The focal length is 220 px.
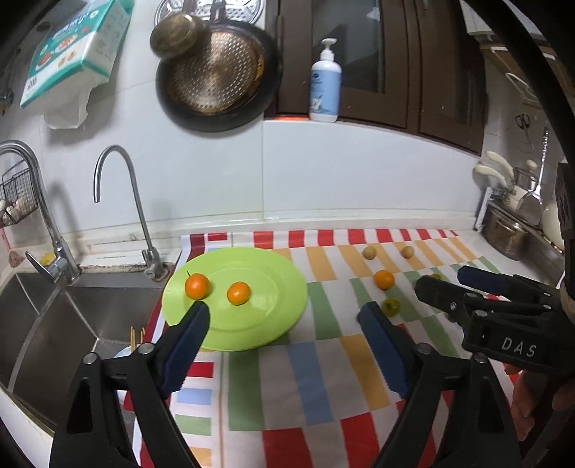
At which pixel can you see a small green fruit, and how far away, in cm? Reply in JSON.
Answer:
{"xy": [391, 307], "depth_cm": 28.3}

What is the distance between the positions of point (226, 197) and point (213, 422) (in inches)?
15.12

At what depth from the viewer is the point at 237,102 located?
0.299 meters

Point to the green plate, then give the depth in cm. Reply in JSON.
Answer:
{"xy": [273, 310], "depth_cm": 30.0}

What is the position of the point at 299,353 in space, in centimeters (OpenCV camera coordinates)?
(1.7, 13.2, 24.5)

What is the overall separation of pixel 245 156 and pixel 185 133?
126 millimetres

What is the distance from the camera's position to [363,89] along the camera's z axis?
0.406 metres

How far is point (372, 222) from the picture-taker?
1.602ft

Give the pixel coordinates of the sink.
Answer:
(54, 324)

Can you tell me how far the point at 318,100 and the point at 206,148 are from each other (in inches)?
9.24

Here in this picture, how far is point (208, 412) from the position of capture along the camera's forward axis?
0.171 meters

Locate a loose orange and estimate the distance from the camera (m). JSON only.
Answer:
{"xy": [383, 279], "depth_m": 0.334}

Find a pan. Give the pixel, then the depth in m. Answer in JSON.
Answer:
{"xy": [219, 76], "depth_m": 0.265}

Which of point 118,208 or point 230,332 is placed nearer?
point 230,332

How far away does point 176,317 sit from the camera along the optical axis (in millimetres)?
263

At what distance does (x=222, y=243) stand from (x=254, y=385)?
30.0 cm

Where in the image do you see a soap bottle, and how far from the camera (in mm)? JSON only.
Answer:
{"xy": [325, 86], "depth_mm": 339}

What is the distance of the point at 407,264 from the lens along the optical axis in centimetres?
40.6

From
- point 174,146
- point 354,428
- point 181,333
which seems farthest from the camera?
point 174,146

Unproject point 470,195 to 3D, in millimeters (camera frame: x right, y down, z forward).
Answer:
(599, -159, 514)

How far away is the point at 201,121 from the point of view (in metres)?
0.316

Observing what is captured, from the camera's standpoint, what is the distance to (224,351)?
0.242 metres

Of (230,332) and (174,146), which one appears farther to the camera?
(174,146)
